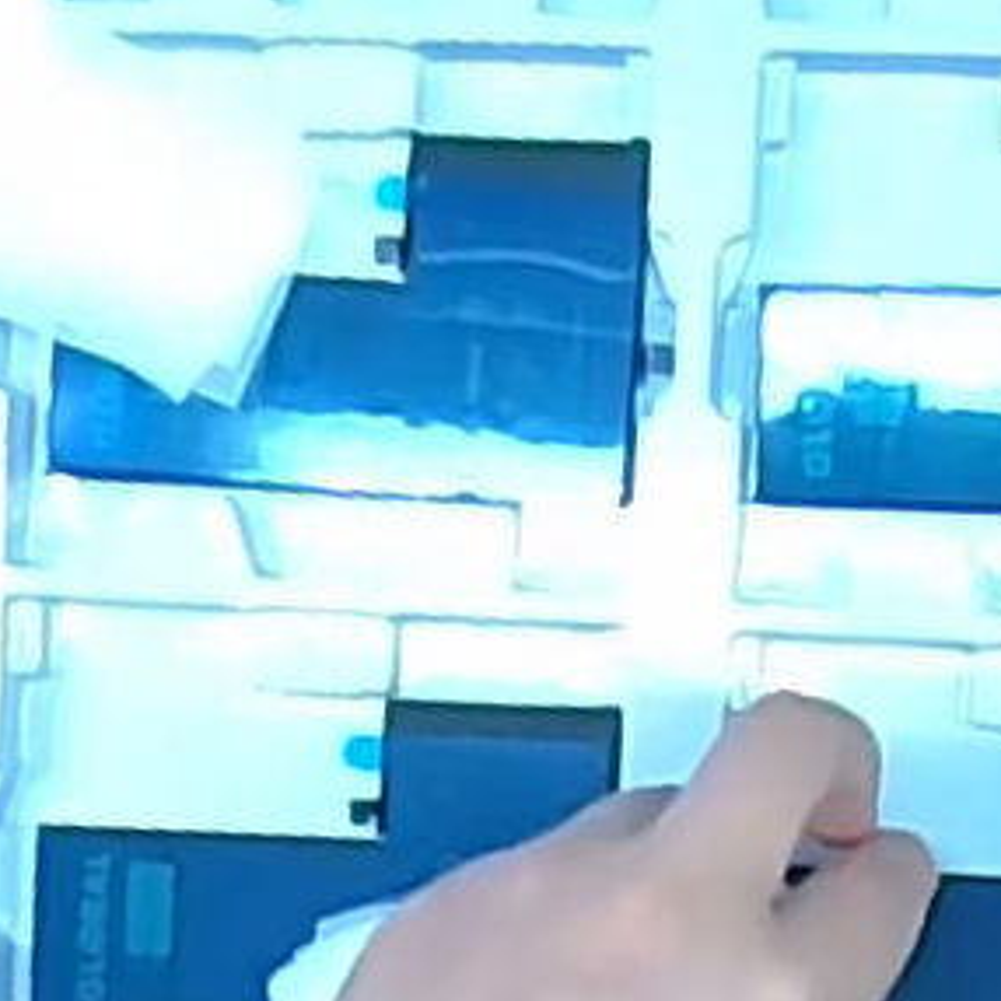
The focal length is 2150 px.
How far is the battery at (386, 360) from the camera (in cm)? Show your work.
Opposite edges: (55, 357), (642, 375)
Physical span ≈ 10.8 cm
Apparent span = √((642 − 55)² + (375 − 357)²) = 587 px
Depth = focal length × physical span / apparent span = 2150 × 10.8 / 587 = 39.6 cm
